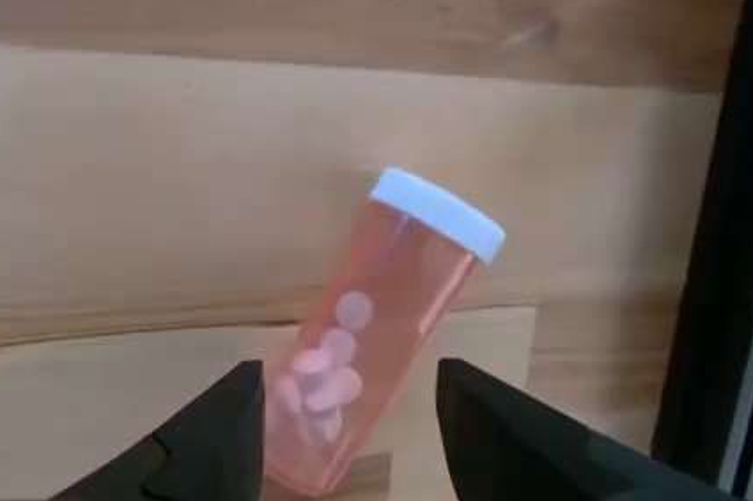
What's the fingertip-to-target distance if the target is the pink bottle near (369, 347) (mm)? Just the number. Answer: 14
